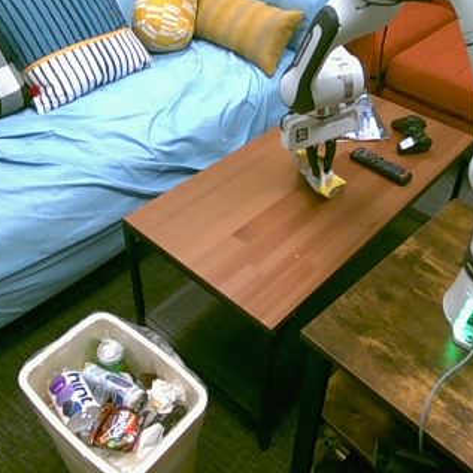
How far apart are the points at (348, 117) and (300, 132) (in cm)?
12.9
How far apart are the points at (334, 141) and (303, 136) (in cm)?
9.9
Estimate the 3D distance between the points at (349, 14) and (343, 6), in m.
0.018
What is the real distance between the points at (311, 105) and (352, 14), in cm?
21.1
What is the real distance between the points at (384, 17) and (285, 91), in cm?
25.5
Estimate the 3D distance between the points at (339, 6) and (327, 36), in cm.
5.4
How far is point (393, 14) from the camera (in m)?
0.996
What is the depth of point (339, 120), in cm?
135.1
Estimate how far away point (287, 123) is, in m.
1.300
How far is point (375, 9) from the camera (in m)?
0.982
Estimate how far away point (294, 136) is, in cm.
130.6
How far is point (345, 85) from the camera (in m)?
1.165
